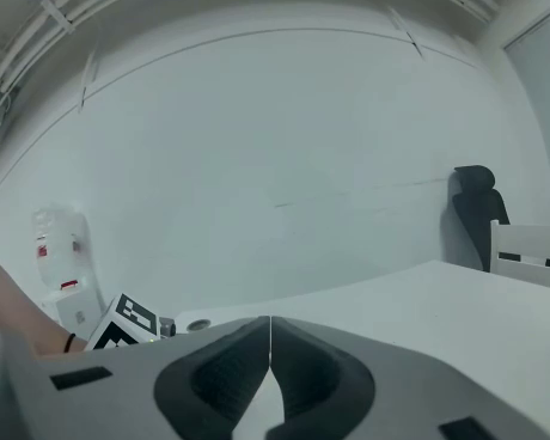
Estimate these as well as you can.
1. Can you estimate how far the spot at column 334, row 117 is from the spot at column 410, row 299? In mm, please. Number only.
821
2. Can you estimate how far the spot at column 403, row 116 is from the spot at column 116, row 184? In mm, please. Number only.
1596
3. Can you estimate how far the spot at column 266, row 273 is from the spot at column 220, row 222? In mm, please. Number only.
297
